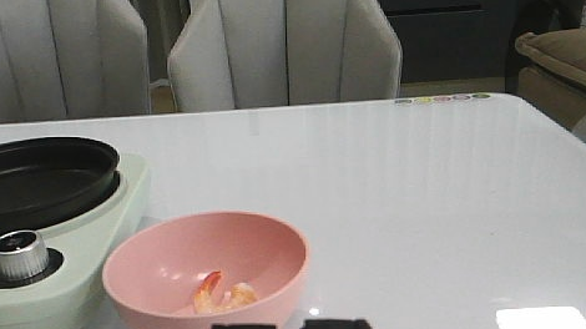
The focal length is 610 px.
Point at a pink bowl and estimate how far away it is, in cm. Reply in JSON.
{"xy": [152, 273], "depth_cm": 43.2}
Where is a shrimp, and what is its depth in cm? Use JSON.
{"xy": [242, 294], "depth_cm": 42.9}
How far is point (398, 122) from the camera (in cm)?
79.5
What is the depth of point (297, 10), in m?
1.310
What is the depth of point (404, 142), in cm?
73.0
